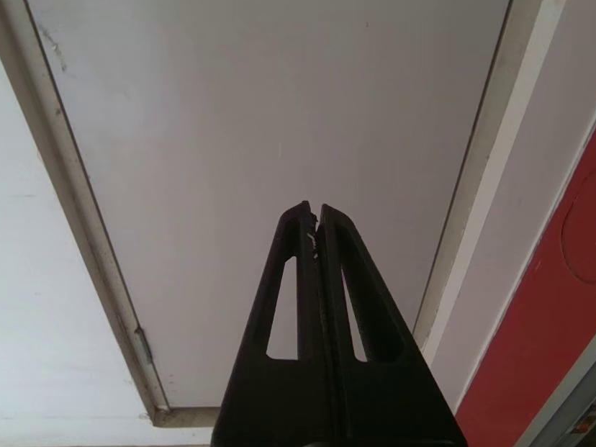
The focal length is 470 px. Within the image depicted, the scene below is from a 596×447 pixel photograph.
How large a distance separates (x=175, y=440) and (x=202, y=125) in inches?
32.51

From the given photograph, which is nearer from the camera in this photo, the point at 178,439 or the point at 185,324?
the point at 185,324

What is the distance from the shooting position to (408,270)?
2.509 feet

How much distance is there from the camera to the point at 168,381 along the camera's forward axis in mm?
953

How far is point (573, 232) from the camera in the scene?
1.974 ft

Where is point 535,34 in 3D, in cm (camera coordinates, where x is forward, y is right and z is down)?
(52.2, 25.4, -20.2)

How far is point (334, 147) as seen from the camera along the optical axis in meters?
0.605

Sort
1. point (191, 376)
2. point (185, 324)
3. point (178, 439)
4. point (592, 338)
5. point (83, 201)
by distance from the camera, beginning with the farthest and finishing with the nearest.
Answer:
1. point (178, 439)
2. point (191, 376)
3. point (185, 324)
4. point (83, 201)
5. point (592, 338)

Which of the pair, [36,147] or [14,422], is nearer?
[36,147]

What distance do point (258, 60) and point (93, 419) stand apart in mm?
872

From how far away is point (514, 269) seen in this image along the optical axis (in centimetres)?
71.2

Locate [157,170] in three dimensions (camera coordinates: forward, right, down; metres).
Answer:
(0.610, -0.185, -0.069)

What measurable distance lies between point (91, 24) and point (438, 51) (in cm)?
37.6

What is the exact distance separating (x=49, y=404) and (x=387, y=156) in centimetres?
85.6

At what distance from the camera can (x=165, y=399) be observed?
100.2 centimetres

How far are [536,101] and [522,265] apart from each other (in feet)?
0.869

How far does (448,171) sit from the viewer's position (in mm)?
641

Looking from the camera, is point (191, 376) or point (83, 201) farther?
point (191, 376)

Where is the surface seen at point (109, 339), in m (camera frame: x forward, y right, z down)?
(0.796, -0.330, 0.203)

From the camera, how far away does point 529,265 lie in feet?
2.295

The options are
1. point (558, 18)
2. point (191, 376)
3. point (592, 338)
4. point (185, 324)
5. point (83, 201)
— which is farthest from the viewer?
point (191, 376)

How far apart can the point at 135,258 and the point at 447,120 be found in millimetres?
487

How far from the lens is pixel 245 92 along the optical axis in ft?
1.799
